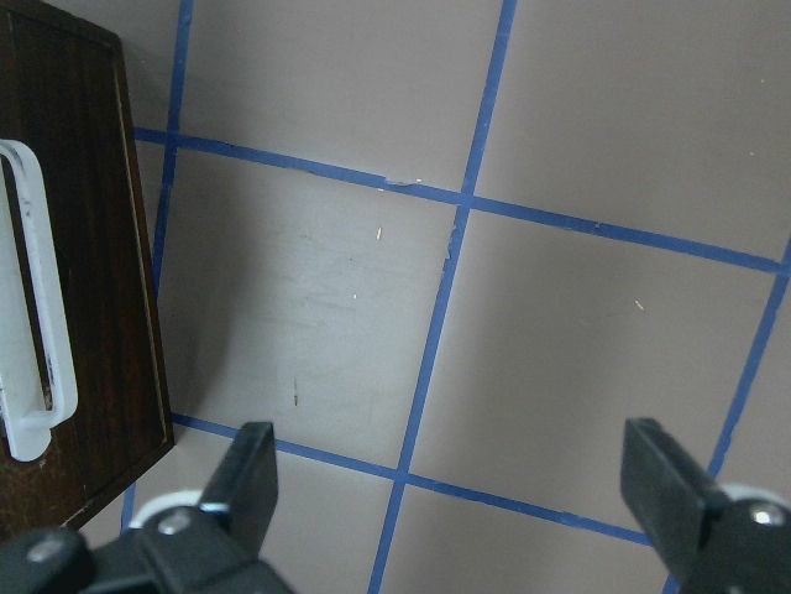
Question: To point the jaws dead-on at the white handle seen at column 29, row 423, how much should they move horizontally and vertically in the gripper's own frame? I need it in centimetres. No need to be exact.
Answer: Shift 23 centimetres left and 7 centimetres down.

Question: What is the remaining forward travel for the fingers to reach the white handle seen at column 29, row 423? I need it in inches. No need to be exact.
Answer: About 6 inches along the axis.

